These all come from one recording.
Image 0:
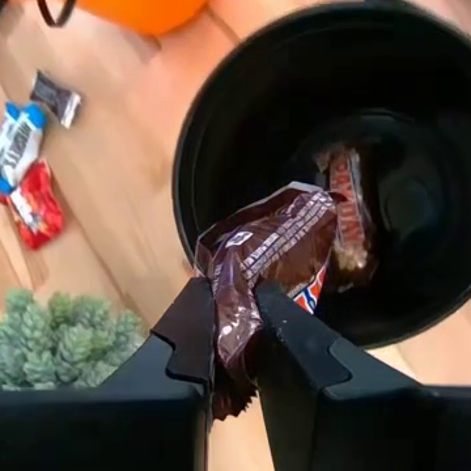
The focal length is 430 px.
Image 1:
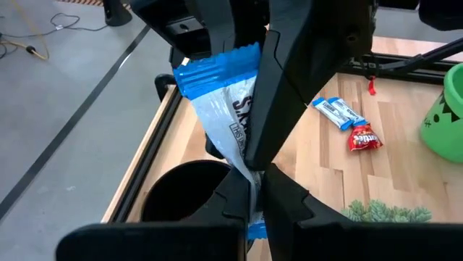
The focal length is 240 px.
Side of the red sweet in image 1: right.
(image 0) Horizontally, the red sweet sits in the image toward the left.
